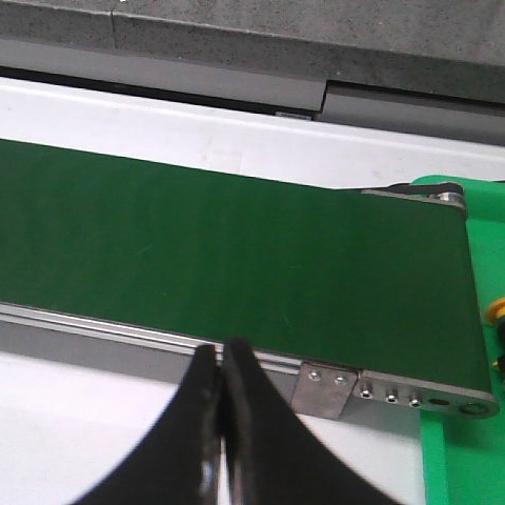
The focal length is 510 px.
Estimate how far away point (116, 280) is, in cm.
33.9
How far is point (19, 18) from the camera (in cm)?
51.9
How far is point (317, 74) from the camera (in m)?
0.50
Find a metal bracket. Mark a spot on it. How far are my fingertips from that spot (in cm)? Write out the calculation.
Where the fingertips would meet: pixel (227, 381), depth ≈ 11.7 cm
Metal bracket: pixel (324, 386), depth ≈ 32.1 cm
Forward = object depth - fingertip depth = 32.1 - 11.7 = 20.4 cm
Right of the fingertips ≈ 6.1 cm
Down from the fingertips ≈ 5.8 cm
Straight-line distance = √(forward² + right² + down²) = √(20.4² + 6.1² + 5.8²) = 22.1 cm
